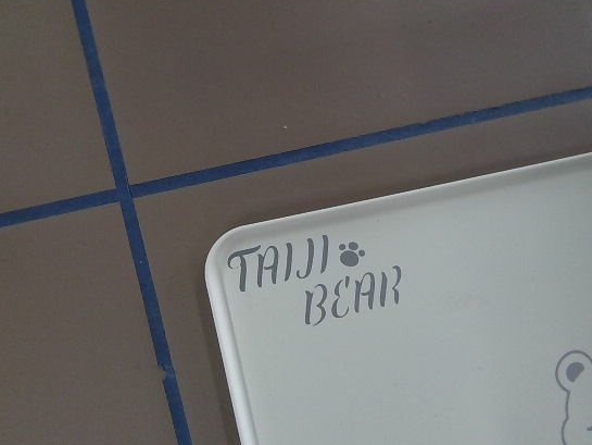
I want to know how far the surface at (355, 330) is from the camera.
About 38.9 centimetres.
Straight-line distance, the surface at (284, 289) to the surface at (122, 89)?
About 19.3 centimetres.
What depth does the camera see the surface at (122, 89) at?
About 38.4 centimetres.
camera to the surface at (284, 289) distance pls
About 38.6 centimetres.
